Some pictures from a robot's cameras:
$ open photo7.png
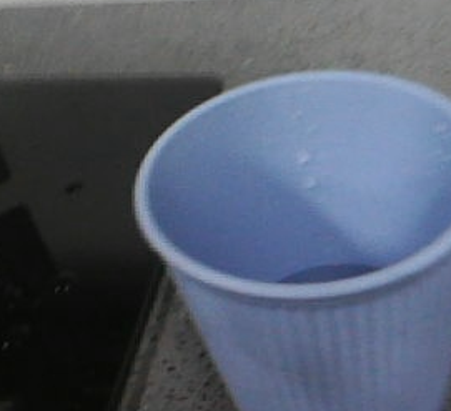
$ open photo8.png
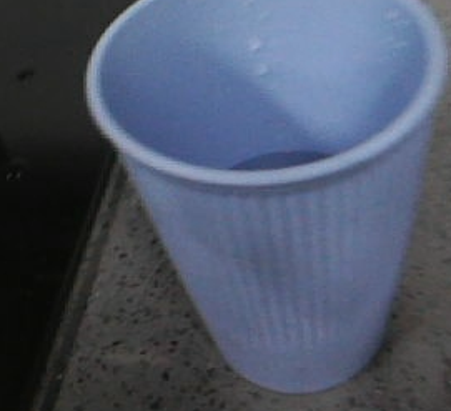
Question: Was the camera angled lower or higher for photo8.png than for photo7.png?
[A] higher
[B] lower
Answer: [B] lower

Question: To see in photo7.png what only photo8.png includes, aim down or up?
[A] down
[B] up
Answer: [A] down

